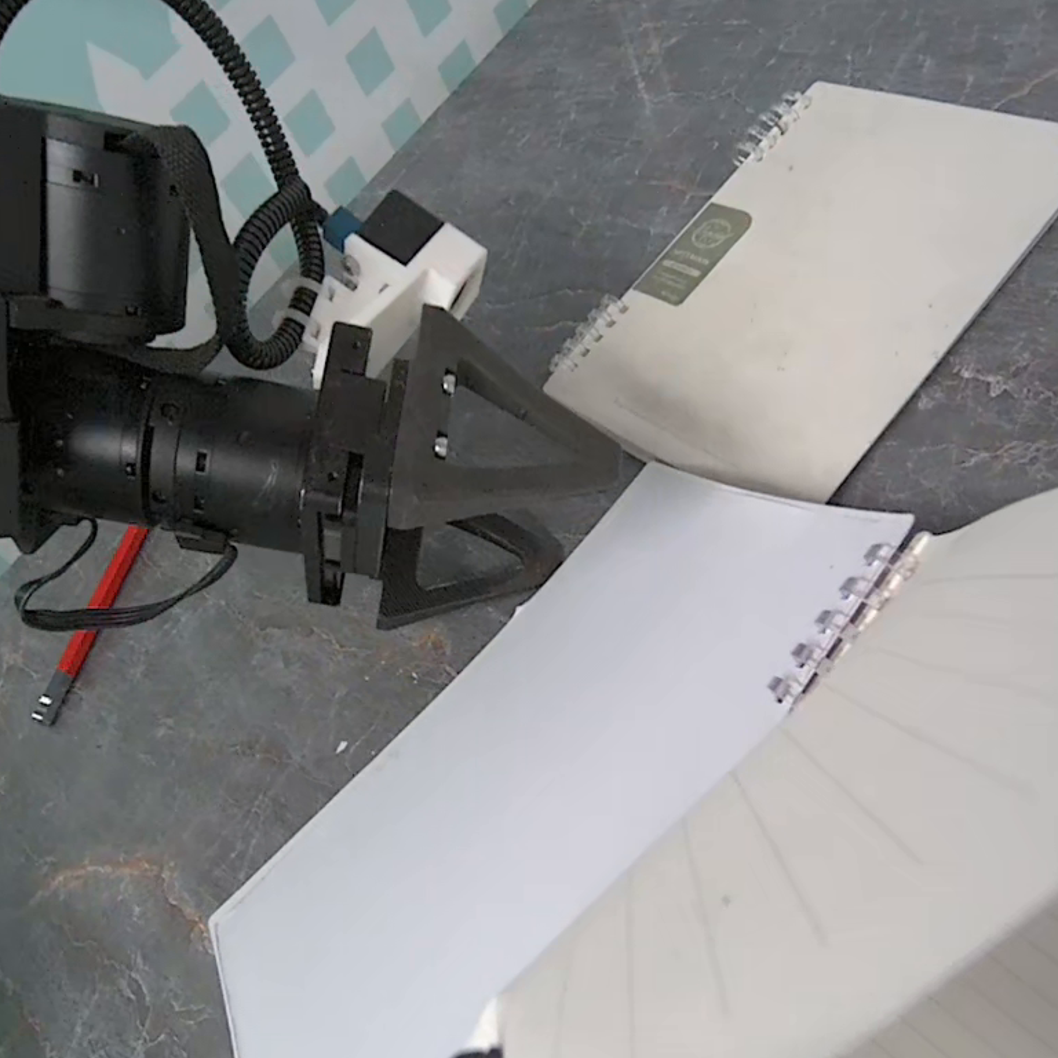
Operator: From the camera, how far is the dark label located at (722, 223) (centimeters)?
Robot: 46.7cm.
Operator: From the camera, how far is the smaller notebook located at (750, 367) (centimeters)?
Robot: 41.6cm.
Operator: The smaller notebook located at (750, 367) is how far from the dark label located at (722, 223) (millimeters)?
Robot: 95mm.
